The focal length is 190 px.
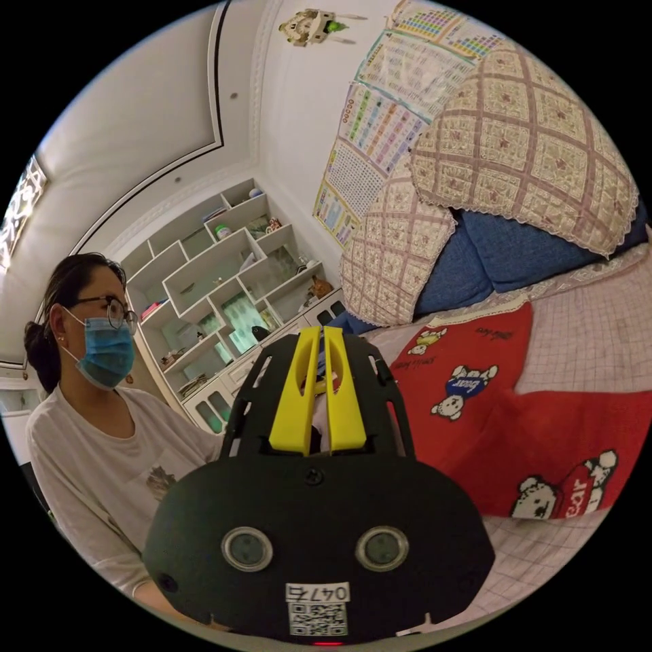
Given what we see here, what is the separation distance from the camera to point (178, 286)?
6.720ft

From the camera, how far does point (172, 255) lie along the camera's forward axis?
1904mm

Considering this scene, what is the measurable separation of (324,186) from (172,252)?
81.33 inches

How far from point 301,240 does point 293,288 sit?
637mm

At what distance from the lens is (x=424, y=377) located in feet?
1.43

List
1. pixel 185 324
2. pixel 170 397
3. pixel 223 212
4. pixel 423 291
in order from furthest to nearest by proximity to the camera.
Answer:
pixel 185 324 > pixel 223 212 > pixel 170 397 > pixel 423 291

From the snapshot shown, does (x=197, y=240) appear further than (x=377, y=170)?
Yes

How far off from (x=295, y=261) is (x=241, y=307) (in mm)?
1077

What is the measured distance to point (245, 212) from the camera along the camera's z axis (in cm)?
220.7

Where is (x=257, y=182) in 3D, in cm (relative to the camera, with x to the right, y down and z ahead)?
(-100.3, -208.6, 212.1)

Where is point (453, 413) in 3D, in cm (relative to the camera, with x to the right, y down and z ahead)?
(22.2, 15.0, 27.5)

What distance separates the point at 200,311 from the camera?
203.1 centimetres

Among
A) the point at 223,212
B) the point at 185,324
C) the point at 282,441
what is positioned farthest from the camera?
the point at 185,324

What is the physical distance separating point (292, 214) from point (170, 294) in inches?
70.94

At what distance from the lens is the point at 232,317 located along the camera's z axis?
2.40 m

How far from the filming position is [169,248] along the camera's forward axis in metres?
1.79

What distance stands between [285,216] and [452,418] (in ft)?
8.71

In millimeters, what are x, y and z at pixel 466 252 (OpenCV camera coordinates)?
(501, -277, 551)

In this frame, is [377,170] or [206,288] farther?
[206,288]

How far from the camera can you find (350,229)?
5.720 ft

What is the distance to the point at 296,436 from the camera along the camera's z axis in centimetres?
6.1

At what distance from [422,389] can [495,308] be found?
32.8 centimetres

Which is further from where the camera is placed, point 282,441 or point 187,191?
point 187,191
